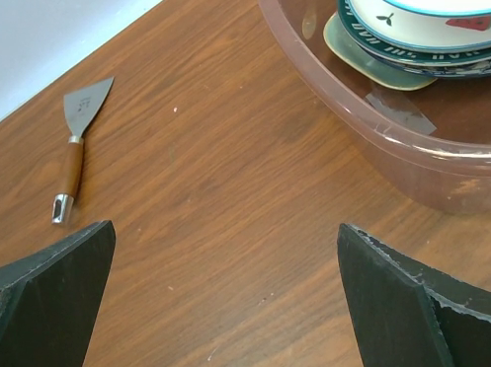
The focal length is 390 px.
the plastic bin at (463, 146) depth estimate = 180 mm
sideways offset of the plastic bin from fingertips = right by 112 mm
